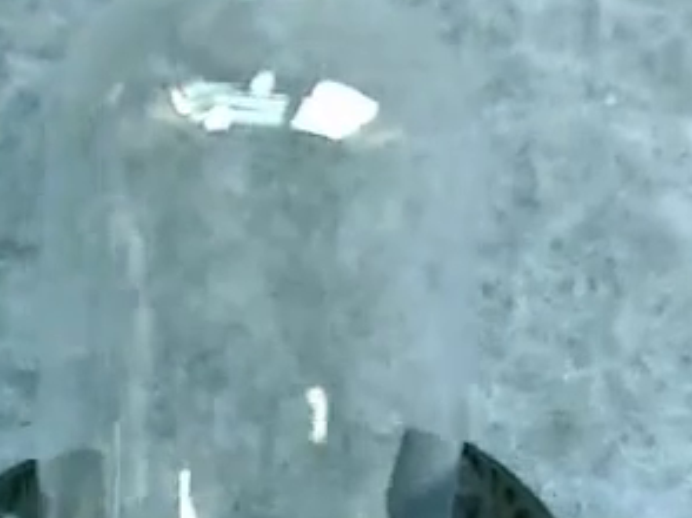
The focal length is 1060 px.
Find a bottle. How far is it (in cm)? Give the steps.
Pixel: (260, 260)
Edges: (48, 313), (469, 322)
Size in the image = √((469 − 48)² + (322 − 313)²) = 421 px
True size ≈ 4.9 cm
Distance = focal length × true size / size in the image = 1060 × 4.9 / 421 = 12.3 cm
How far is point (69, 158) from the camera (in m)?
0.119
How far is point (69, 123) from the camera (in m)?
0.118
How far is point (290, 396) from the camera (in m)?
0.118
